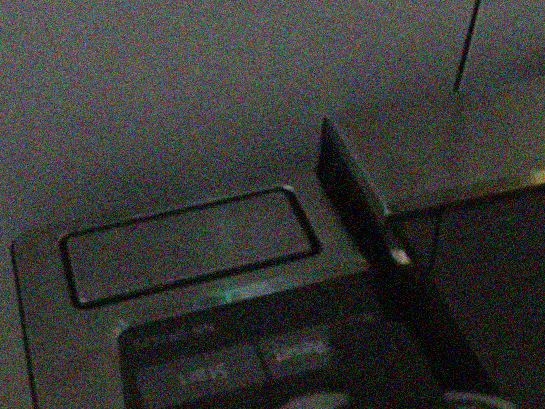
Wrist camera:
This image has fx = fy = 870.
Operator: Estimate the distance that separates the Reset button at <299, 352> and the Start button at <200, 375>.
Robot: 24 millimetres
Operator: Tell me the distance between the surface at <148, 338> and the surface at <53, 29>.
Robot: 84 millimetres
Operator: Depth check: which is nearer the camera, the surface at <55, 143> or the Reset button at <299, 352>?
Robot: the Reset button at <299, 352>
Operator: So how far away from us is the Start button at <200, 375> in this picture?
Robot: 198 millimetres
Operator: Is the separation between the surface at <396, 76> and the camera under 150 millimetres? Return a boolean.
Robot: false
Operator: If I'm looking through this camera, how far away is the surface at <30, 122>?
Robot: 241 millimetres
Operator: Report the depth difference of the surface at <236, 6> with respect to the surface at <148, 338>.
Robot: 34 millimetres
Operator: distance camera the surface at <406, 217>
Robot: 214 millimetres
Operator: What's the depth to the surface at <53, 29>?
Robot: 227 millimetres
